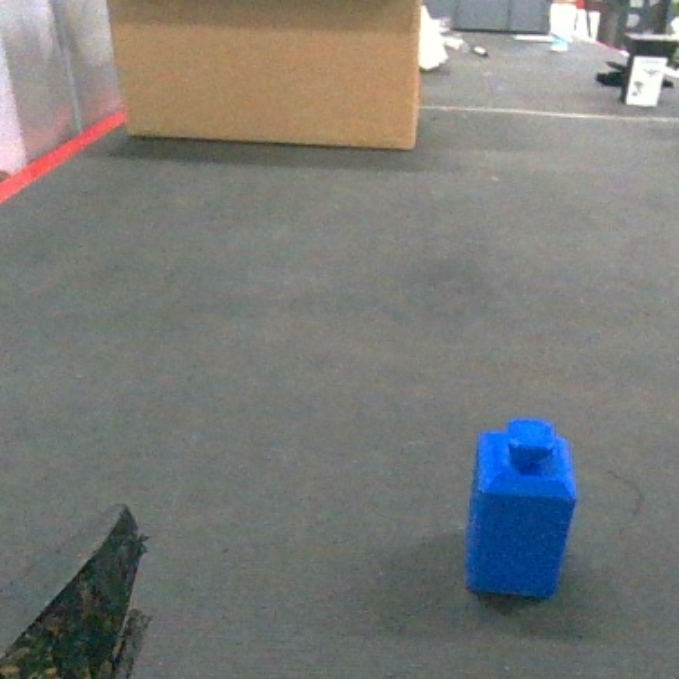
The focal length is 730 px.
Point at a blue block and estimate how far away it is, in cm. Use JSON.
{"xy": [524, 497], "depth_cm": 33.3}
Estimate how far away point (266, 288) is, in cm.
68.2
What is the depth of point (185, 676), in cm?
32.5
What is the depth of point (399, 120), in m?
1.100
